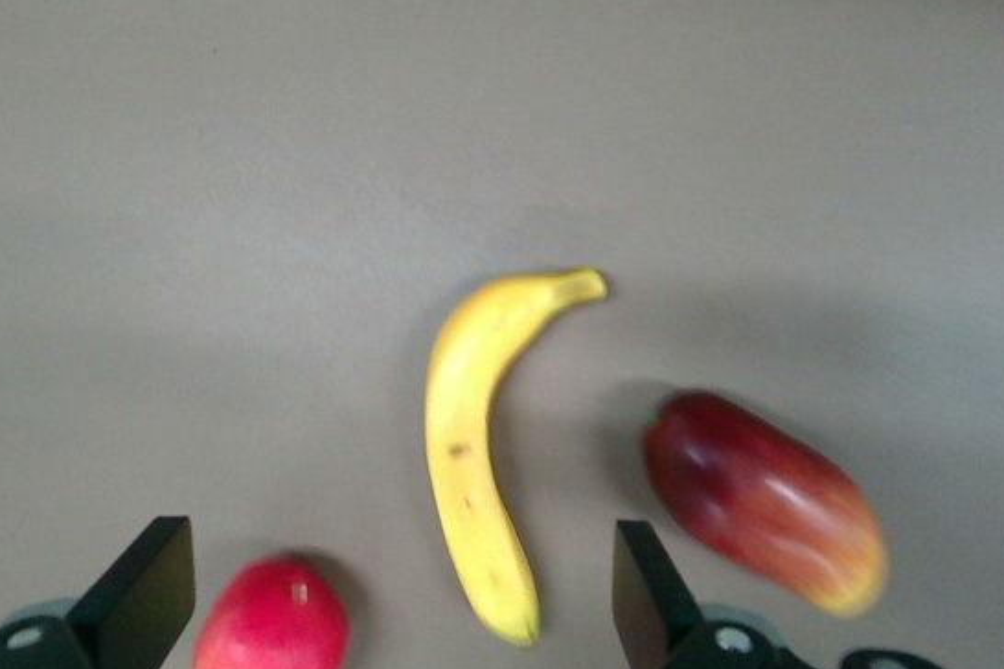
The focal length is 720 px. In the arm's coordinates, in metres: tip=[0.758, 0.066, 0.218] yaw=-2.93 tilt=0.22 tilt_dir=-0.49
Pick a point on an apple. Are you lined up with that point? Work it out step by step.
Apple: at (271, 642)
Going straight down, the gripper lands at: (498, 424)
Error right in the image: about -0.105 m
Error up in the image: about -0.097 m
Image right, in the arm's axes = (cos(yaw), sin(yaw)) = (cos(-2.93), sin(-2.93)) = (-0.978, -0.210)
Image up, in the arm's axes = (-sin(yaw), cos(yaw)) = (0.210, -0.978)
Move = error right * image right + error up * image up = -0.105 * (-0.978, -0.210) + (-0.097) * (0.210, -0.978) = (0.082, 0.117) m
New position = tip + move = (0.758, 0.066) + (0.082, 0.117) = (0.840, 0.183) m
Distance to move = sqrt(0.082^2 + 0.117^2) = 0.143 m
Lined up (within 0.02 m)? 0.143 >= 0.02, so no
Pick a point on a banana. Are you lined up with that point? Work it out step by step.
Banana: at (491, 326)
Going straight down, the gripper lands at: (498, 424)
Error right in the image: about 0.001 m
Error up in the image: about 0.053 m
Image right, in the arm's axes = (cos(yaw), sin(yaw)) = (cos(-2.93), sin(-2.93)) = (-0.978, -0.210)
Image up, in the arm's axes = (-sin(yaw), cos(yaw)) = (0.210, -0.978)
Move = error right * image right + error up * image up = 0.001 * (-0.978, -0.210) + 0.053 * (0.210, -0.978) = (0.010, -0.052) m
New position = tip + move = (0.758, 0.066) + (0.010, -0.052) = (0.768, 0.014) m
Distance to move = sqrt(0.010^2 + (-0.052)^2) = 0.053 m
Lined up (within 0.02 m)? 0.053 >= 0.02, so no
